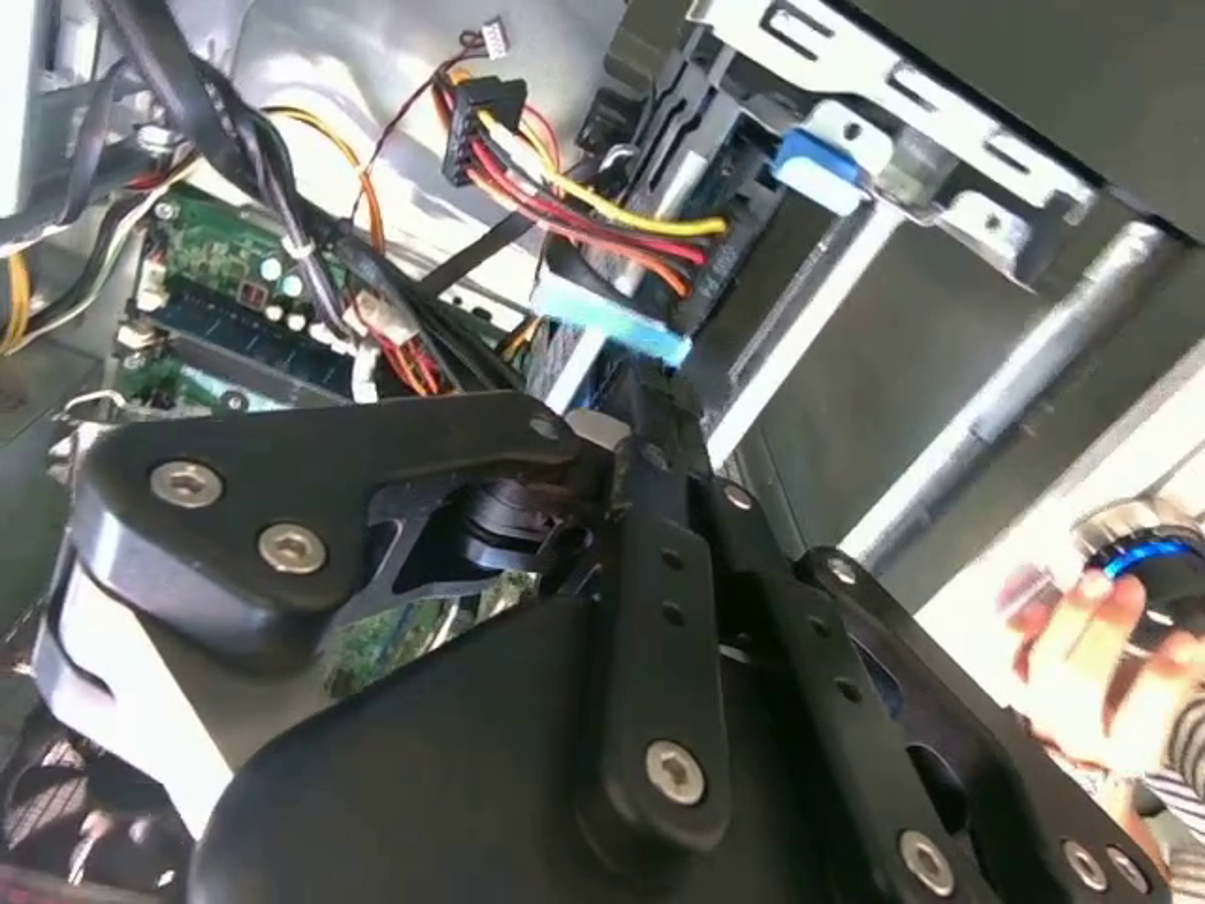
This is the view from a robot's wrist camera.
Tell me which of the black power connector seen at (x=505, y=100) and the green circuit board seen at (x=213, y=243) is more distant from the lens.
green circuit board
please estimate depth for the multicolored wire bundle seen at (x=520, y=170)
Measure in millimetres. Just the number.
159
